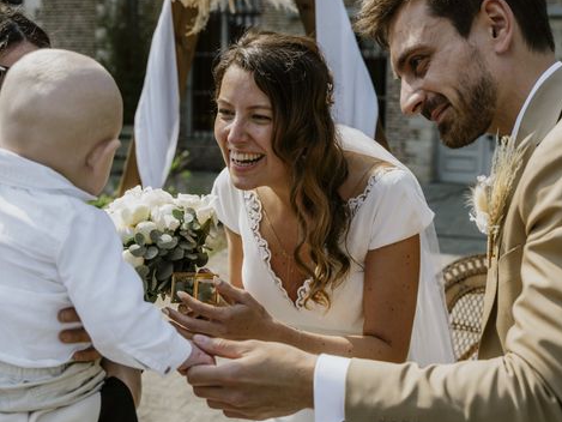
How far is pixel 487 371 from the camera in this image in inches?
52.5

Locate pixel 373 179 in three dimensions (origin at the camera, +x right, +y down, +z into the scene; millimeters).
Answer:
(322, -111, 2368)

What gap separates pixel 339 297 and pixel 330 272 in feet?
0.37

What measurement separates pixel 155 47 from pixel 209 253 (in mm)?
3935

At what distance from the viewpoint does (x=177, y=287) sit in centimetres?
210

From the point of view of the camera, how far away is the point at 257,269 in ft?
8.44

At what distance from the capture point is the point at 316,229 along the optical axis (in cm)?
235

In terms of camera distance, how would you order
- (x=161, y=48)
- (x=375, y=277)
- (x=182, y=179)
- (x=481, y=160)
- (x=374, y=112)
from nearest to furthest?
1. (x=375, y=277)
2. (x=374, y=112)
3. (x=161, y=48)
4. (x=182, y=179)
5. (x=481, y=160)

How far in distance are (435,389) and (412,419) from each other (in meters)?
0.07

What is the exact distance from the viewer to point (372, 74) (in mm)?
15777

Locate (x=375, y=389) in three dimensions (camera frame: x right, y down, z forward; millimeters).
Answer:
(195, 367, 1404)

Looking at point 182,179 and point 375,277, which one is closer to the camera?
point 375,277

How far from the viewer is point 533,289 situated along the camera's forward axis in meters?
1.30

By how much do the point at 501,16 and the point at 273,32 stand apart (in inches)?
39.3

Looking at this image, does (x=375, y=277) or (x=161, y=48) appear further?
(x=161, y=48)

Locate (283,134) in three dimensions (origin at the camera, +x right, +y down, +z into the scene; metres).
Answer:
(0.01, -0.26, 2.33)

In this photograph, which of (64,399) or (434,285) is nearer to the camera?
(64,399)

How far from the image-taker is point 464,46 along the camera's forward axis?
5.57 feet

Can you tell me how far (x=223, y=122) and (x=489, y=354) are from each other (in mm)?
1227

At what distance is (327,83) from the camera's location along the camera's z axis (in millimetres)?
2467

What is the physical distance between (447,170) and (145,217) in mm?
14018

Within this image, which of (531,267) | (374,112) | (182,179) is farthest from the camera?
(182,179)

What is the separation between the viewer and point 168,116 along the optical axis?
6114 millimetres
